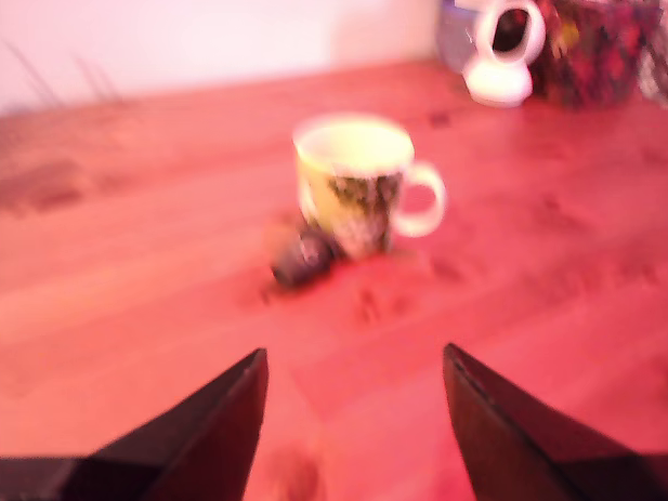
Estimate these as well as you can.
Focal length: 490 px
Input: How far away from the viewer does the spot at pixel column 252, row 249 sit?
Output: The spot at pixel column 252, row 249 appears at a camera distance of 37.3 centimetres.
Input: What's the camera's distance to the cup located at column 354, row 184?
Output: From the viewpoint of this photo, the cup located at column 354, row 184 is 32.2 centimetres away.
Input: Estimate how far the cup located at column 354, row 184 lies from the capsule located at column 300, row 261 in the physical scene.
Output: From the capsule located at column 300, row 261 to the cup located at column 354, row 184 it is 6.3 centimetres.
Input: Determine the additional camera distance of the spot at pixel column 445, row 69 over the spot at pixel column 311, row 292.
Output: The range offset of the spot at pixel column 445, row 69 beyond the spot at pixel column 311, row 292 is 40.0 centimetres.
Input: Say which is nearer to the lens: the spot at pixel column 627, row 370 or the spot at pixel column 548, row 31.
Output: Between the spot at pixel column 627, row 370 and the spot at pixel column 548, row 31, the one that comes first in depth is the spot at pixel column 627, row 370.
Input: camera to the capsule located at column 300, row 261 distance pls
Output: The capsule located at column 300, row 261 lies at roughly 33.0 centimetres from the camera.
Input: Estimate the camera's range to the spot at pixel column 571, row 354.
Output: The spot at pixel column 571, row 354 appears at a camera distance of 30.2 centimetres.
